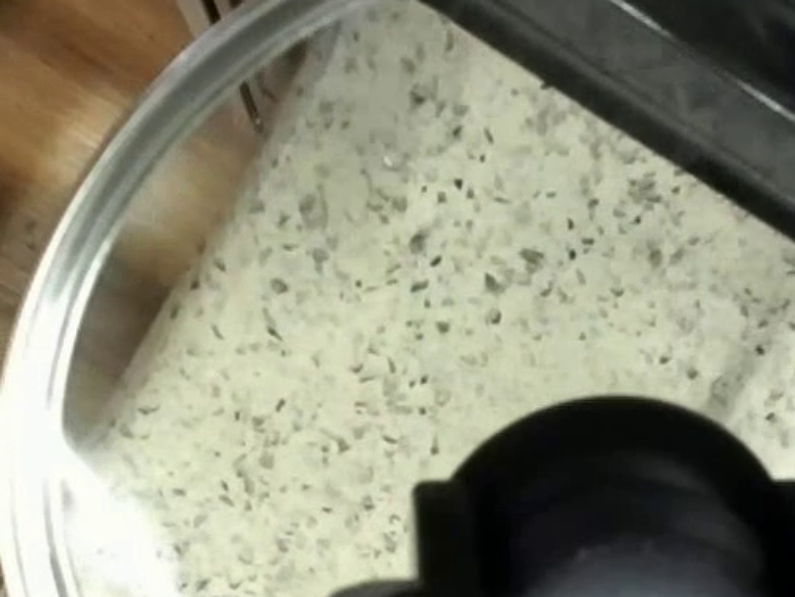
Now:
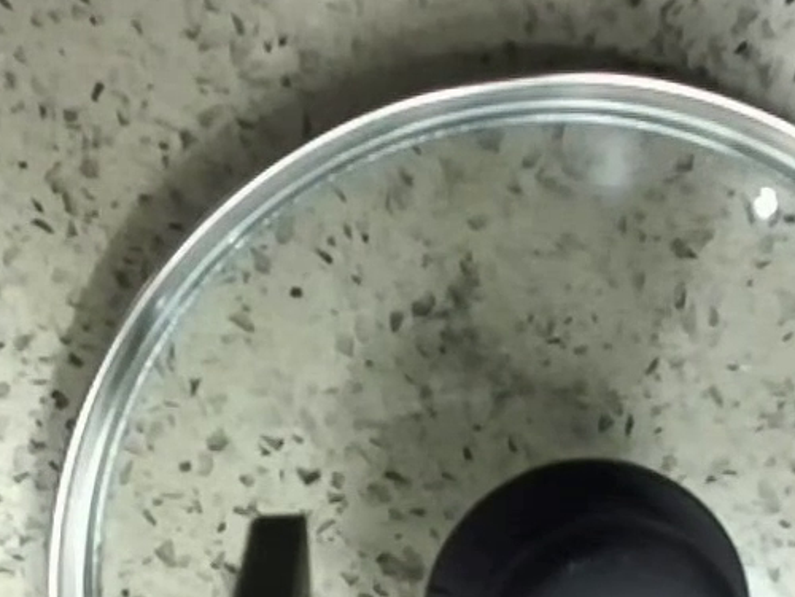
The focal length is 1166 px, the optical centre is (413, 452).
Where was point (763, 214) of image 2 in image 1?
hidden
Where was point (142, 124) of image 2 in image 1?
[315, 433]
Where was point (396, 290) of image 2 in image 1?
hidden
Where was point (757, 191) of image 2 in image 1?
hidden
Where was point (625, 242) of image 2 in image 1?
hidden
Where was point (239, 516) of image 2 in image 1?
out of view
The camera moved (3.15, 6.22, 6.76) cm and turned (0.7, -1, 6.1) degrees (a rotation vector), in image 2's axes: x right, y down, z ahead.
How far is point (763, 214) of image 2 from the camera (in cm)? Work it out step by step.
Same point in image 1: hidden, so can't triangulate
Depth ≈ 22.6 cm
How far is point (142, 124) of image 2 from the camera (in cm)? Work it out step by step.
Same point in image 1: (315, 433)
Lens distortion: small
Without the rotation = (315, 433) rotated by (-0.7, 1, -6.1) degrees = (335, 457)
Disparity in y = 457 - 124 = 333 px
Pixels from centre = 457 - 452 = 5 px
Depth = (focal length * move down - pixels from centre * move ahead) / disparity = (1166 * 6.22 - 5 * 6.76) / 333 = (7252.52 - 33.8) / 333 = 7218.72 / 333 = 21.7 cm
